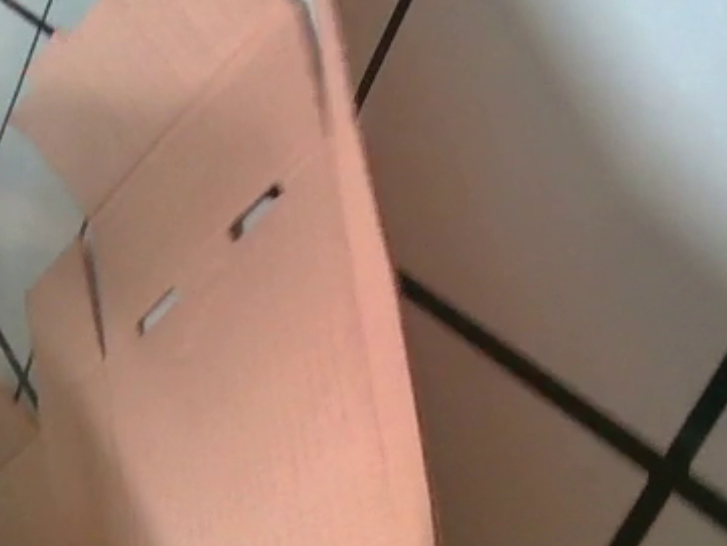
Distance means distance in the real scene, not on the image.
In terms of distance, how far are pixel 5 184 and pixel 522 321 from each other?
0.250 metres

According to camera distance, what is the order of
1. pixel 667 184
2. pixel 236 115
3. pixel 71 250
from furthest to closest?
pixel 71 250 → pixel 236 115 → pixel 667 184

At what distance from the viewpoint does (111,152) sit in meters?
0.243

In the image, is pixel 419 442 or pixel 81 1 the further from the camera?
pixel 81 1

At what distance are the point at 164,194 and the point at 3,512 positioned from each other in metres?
0.120

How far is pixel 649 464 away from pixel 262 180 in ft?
0.375

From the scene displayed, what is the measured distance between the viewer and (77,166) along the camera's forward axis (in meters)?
0.255

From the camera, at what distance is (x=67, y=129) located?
0.257 metres

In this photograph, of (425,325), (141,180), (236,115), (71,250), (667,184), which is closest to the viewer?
(667,184)

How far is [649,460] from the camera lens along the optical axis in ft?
0.355

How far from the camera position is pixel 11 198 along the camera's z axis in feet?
1.017

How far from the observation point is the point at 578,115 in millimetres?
131

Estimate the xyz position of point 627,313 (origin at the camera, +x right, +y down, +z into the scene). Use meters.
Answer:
(0.039, 0.006, 0.116)

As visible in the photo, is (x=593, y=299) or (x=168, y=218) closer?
(x=593, y=299)

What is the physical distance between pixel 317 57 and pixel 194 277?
0.061 meters

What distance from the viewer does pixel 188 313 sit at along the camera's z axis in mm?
200

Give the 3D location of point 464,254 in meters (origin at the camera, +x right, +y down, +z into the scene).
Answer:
(0.018, -0.003, 0.142)

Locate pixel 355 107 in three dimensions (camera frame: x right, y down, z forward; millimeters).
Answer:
(-1, -34, 173)

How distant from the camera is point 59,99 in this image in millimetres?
259

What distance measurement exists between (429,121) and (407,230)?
0.022 metres

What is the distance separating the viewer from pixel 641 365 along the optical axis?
0.113 meters

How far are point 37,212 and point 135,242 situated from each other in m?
0.081

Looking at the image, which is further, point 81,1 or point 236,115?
point 81,1
